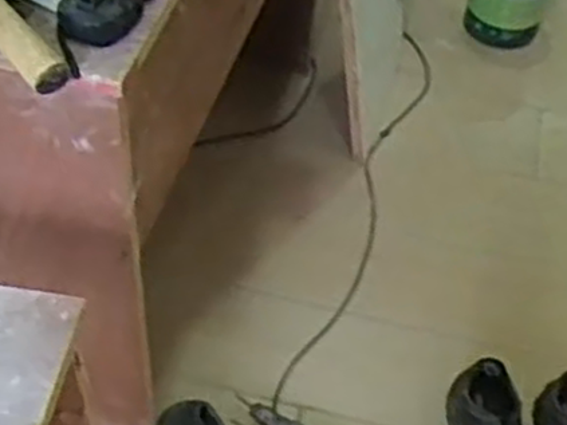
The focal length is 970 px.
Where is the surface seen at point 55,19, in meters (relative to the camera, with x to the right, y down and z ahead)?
(-0.223, -0.188, 0.942)

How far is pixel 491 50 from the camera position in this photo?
6.765ft

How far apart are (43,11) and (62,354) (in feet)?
1.13

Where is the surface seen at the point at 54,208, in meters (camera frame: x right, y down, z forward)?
(-0.255, -0.005, 1.068)

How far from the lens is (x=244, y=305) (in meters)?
1.66

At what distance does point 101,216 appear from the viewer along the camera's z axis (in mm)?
1055

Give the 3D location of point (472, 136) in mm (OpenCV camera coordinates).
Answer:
(369, -149, 1917)

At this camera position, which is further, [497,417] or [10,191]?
[497,417]

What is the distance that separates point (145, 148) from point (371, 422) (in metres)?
0.67

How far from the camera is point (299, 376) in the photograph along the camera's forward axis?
1.57 meters

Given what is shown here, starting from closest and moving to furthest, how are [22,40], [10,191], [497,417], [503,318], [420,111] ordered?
[22,40] → [10,191] → [497,417] → [503,318] → [420,111]

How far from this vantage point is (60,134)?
984mm

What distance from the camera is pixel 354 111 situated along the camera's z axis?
5.778ft

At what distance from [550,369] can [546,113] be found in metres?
0.56

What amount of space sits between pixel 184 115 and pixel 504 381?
66.0cm

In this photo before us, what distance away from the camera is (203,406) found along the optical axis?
146.3 centimetres

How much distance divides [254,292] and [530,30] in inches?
33.55

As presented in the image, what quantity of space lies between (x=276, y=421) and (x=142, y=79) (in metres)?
0.69

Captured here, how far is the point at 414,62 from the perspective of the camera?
2.01 meters

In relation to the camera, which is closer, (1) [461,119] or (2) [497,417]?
(2) [497,417]

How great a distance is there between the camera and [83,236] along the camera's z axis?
1.10 metres

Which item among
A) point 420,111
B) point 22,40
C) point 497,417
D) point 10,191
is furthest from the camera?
point 420,111

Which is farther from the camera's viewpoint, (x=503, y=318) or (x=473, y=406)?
(x=503, y=318)
